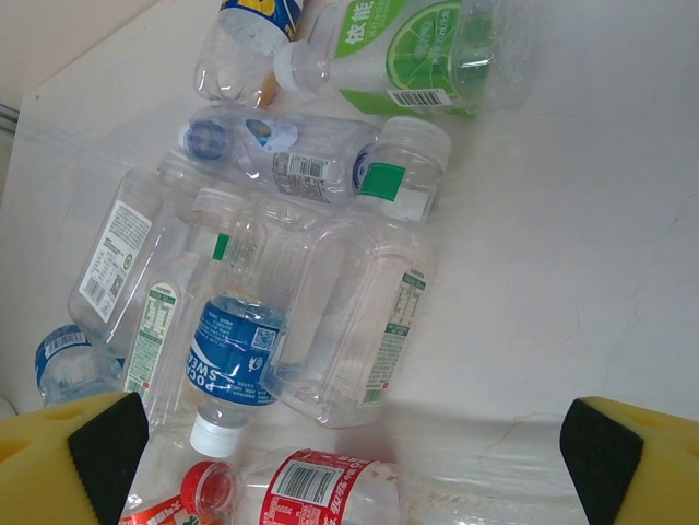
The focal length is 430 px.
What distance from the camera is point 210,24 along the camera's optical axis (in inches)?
16.76

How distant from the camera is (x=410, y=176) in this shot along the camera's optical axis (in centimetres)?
22.2

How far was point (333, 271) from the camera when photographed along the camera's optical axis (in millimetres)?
220

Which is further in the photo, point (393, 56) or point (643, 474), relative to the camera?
point (393, 56)

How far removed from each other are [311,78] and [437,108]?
84mm

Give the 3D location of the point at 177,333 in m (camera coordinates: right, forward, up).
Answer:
(-0.108, 0.272, -0.045)

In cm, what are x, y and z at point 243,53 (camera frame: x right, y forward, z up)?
(-7.5, 30.6, 15.0)

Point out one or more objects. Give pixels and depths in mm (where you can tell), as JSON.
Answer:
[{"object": "red-label bottle", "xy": [318, 481], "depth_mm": 202}, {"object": "clear bottle", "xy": [366, 329]}]

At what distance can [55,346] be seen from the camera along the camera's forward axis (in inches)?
13.39

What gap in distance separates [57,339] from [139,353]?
0.383 feet

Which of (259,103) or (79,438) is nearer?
(79,438)

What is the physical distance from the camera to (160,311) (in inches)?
11.04

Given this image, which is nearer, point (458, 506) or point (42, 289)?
point (458, 506)

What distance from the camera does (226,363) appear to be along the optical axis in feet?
0.784

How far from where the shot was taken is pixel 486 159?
24.5cm

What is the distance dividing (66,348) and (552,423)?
346 mm

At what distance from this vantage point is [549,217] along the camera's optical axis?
0.723ft

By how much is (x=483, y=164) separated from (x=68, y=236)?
0.470 meters
